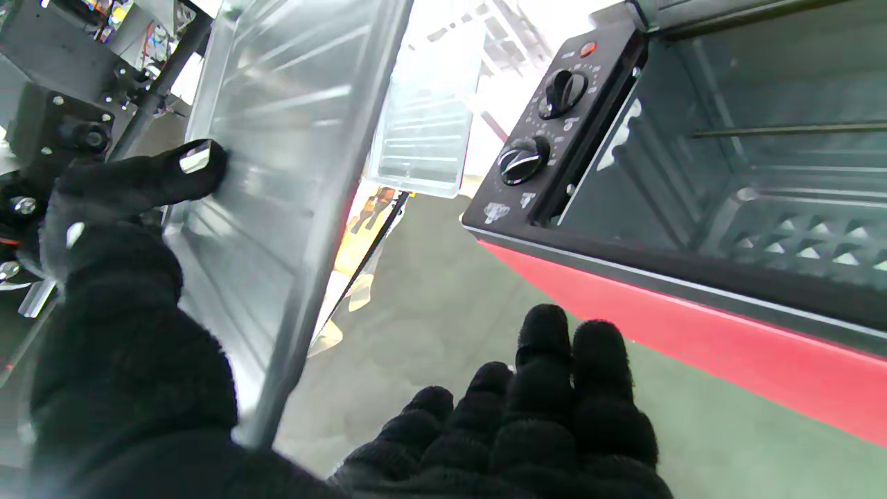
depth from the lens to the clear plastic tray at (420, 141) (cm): 44
